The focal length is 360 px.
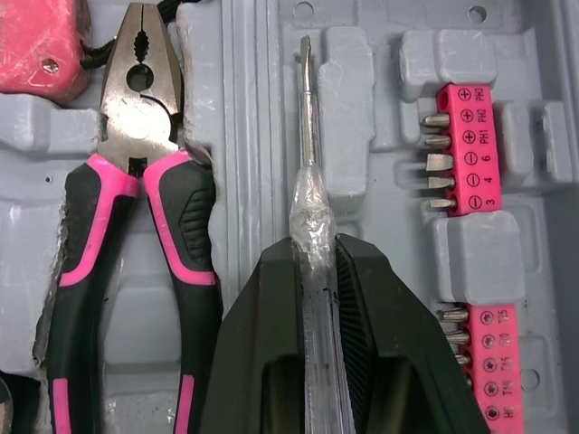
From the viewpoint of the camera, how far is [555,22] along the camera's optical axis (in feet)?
0.43

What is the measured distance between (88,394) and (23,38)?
12.0 cm

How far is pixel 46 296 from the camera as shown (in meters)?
0.11

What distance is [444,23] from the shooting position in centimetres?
13.9

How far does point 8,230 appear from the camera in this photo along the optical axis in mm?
118

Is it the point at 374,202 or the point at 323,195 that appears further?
the point at 374,202

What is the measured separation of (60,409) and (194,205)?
7.4cm

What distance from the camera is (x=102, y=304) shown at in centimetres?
12.0

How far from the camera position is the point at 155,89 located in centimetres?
12.0

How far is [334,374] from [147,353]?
6.6 centimetres

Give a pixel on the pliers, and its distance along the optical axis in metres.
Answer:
(137, 181), 0.120 metres

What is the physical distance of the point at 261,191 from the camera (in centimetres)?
12.0

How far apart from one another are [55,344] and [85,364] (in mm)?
11

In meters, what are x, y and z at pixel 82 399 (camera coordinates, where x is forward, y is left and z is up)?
(0.111, 0.066, -0.058)

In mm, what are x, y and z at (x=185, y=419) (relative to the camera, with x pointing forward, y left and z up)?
(106, 32, -62)

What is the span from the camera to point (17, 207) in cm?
11.7

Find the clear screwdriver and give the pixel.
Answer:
(306, 127)

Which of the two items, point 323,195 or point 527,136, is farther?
point 527,136
